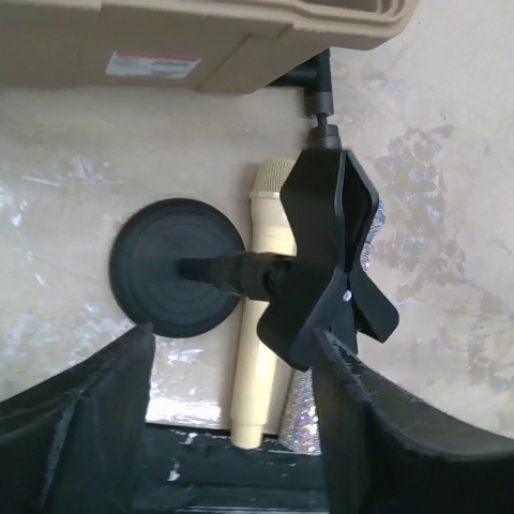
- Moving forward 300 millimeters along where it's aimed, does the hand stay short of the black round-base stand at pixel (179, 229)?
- no
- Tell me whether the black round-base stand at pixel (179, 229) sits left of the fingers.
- yes
